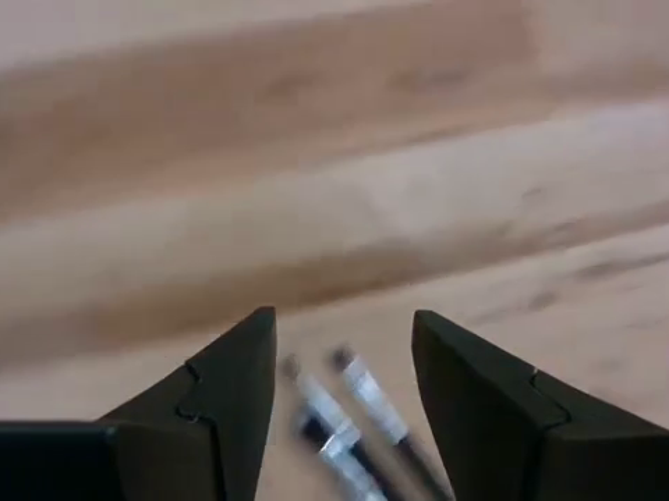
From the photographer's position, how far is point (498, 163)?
16.2 cm

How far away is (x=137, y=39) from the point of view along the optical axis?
0.427 feet

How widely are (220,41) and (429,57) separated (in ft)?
0.224

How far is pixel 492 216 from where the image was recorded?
0.163 metres

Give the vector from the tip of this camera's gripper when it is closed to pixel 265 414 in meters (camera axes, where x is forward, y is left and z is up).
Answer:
(-0.022, 0.016, -0.012)

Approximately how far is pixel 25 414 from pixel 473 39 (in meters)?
0.188

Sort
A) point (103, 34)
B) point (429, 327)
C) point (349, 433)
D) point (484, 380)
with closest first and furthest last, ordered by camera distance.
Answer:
point (484, 380), point (429, 327), point (103, 34), point (349, 433)

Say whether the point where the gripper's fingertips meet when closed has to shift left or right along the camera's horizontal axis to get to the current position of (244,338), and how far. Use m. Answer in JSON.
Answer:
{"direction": "left", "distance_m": 0.019}

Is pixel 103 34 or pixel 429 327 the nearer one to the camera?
pixel 429 327

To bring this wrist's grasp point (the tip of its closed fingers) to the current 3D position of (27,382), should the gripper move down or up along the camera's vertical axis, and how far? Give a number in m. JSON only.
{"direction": "down", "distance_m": 0.020}

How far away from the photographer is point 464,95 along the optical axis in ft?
0.513

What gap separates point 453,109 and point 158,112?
96 millimetres

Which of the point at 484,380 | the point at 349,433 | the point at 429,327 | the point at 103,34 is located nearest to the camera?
the point at 484,380

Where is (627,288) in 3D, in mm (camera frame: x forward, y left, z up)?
(178, -111, -15)

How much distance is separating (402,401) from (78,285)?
0.114m

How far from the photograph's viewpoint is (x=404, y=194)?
154 mm

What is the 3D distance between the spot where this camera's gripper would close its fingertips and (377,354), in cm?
5.1

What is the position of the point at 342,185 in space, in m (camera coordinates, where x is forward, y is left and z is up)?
(0.149, -0.002, 0.021)

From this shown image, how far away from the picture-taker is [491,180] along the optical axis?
0.529ft

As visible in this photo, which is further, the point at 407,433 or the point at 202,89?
the point at 407,433

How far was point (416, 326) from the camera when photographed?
0.330 feet

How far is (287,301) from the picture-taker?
0.148 meters

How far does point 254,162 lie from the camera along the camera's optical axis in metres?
0.141

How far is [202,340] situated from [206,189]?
4.8 cm

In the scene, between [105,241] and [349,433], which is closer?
[105,241]

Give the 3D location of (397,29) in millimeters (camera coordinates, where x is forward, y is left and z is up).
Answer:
(149, -20, 72)
